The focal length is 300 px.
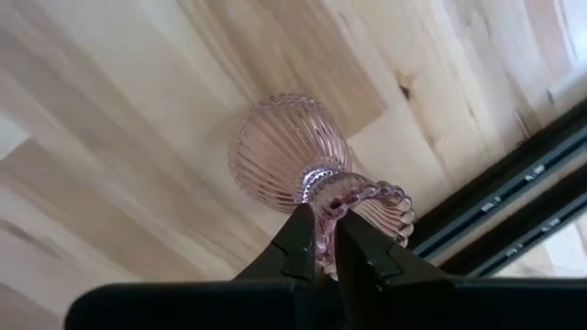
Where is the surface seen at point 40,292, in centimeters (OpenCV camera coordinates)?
(-16.9, 8.4, 19.2)

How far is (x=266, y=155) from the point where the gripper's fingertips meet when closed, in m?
0.05

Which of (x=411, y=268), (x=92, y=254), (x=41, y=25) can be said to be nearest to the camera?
(x=411, y=268)

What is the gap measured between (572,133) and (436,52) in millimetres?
133

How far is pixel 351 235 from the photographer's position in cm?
7.9

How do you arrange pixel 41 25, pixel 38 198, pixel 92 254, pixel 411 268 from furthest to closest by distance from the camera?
1. pixel 92 254
2. pixel 38 198
3. pixel 41 25
4. pixel 411 268

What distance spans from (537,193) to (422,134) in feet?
0.41

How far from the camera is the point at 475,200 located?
22.7 centimetres

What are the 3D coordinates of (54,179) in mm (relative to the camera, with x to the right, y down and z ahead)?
(-140, 8, 168)

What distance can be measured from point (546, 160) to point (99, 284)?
33.2 cm

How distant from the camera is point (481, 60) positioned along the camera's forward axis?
197 mm

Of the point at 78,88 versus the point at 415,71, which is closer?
the point at 78,88

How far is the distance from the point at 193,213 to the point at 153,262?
47mm

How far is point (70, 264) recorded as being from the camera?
18.9 cm

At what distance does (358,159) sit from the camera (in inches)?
8.14

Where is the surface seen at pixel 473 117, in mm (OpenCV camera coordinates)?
(127, -34, 214)

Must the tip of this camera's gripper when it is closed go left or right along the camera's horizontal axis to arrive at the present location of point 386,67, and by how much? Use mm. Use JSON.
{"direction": "right", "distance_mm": 45}

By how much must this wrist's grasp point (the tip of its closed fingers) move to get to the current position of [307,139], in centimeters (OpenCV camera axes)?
(-0.6, -3.1, 3.4)

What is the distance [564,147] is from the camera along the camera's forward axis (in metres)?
0.22

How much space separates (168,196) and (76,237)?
62mm

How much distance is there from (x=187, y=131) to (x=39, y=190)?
0.09m

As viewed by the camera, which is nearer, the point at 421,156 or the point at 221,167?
the point at 221,167

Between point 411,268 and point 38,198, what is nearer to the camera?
point 411,268

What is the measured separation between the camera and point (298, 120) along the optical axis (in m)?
0.15

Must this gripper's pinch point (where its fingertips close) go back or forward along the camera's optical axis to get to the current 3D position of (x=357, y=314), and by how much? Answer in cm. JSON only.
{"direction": "back", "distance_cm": 3.5}

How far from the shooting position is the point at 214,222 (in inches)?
7.90

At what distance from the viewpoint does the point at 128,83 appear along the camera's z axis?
15.8cm
